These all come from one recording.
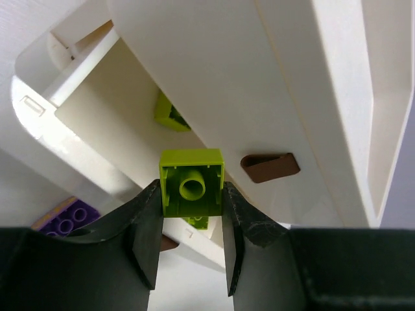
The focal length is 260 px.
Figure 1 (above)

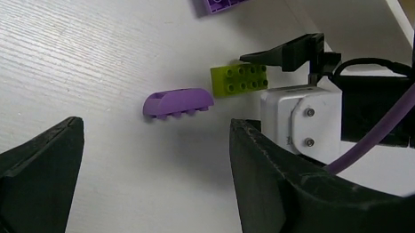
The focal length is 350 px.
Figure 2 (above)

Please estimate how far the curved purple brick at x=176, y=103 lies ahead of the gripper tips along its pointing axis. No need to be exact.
11 cm

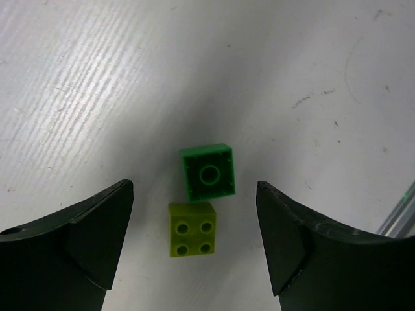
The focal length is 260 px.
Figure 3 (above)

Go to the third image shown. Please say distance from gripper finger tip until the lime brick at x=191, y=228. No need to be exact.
4 cm

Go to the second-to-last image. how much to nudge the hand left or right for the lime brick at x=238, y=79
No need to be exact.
8 cm right

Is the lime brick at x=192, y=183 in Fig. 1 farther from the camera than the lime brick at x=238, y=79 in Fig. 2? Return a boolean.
false

